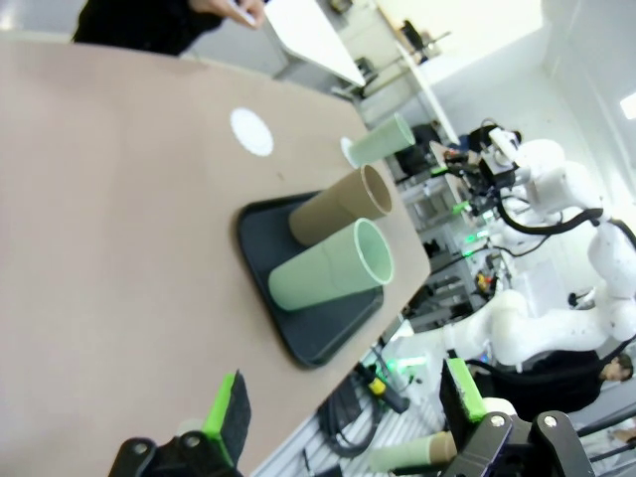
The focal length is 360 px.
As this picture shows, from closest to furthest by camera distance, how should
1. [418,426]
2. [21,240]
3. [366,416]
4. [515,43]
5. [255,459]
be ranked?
[21,240] → [255,459] → [366,416] → [418,426] → [515,43]

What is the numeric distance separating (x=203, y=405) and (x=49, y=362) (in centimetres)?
17.2

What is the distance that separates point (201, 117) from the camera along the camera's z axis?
1.718 ft

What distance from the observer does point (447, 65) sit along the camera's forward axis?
329.6 centimetres

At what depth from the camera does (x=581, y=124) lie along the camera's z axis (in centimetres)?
347.3

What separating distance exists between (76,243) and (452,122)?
16.363ft

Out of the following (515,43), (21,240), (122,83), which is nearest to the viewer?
(21,240)

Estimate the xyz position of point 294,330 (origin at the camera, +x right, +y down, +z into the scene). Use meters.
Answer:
(-0.034, 0.125, 0.513)

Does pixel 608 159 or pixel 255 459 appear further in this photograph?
pixel 608 159

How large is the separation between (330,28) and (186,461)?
1.582 meters

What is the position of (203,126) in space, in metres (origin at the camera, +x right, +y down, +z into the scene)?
(-0.177, -0.180, 0.520)

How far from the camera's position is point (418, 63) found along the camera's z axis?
3675 millimetres

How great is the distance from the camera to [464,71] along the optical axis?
328.9cm

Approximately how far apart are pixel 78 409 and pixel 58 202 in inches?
8.07

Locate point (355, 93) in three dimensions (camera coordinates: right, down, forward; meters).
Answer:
(0.420, -1.703, 3.871)

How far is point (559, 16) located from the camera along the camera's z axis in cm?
237.7

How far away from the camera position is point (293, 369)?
484mm

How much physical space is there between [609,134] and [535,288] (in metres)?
2.436

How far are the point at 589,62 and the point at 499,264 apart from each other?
226.4 cm

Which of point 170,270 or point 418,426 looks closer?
point 170,270

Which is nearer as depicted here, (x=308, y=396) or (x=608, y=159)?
(x=308, y=396)

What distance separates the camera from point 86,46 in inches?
14.85

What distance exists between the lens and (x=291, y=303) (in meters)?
0.495
